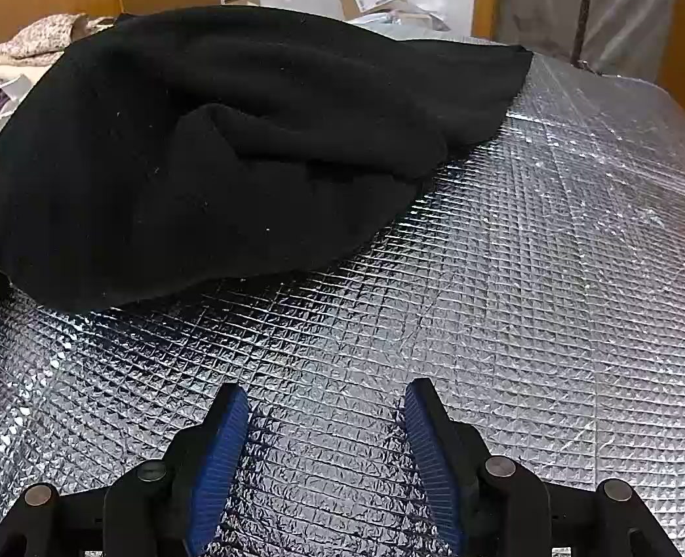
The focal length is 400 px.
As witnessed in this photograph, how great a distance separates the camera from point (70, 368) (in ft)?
0.436

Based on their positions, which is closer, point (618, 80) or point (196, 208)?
point (196, 208)

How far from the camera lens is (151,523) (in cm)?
5.7

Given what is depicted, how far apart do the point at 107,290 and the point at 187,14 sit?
0.105m

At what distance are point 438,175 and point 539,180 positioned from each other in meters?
0.065

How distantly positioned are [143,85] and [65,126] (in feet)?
0.098

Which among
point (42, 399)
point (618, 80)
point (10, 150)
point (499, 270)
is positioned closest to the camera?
point (10, 150)

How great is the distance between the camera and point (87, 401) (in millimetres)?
123

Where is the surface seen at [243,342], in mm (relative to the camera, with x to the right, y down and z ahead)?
(-36, 23, 145)

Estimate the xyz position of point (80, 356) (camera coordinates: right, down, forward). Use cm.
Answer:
(-10.6, 3.1, 13.7)

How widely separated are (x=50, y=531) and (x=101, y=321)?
0.115 metres

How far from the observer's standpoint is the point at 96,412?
121 mm

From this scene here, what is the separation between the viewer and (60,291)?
0.115 meters

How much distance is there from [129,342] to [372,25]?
54.7cm

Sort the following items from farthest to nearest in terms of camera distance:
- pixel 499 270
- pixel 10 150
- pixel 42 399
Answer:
pixel 499 270, pixel 42 399, pixel 10 150

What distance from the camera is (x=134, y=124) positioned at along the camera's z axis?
0.112 metres

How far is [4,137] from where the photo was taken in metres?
0.097

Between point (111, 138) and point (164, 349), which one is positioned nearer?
point (111, 138)

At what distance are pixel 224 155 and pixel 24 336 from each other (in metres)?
0.128

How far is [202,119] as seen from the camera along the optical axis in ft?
0.399

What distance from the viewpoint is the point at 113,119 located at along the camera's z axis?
108 mm

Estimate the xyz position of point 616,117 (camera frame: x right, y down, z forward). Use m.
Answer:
(0.275, -0.162, 0.314)

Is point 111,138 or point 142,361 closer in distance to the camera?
point 111,138
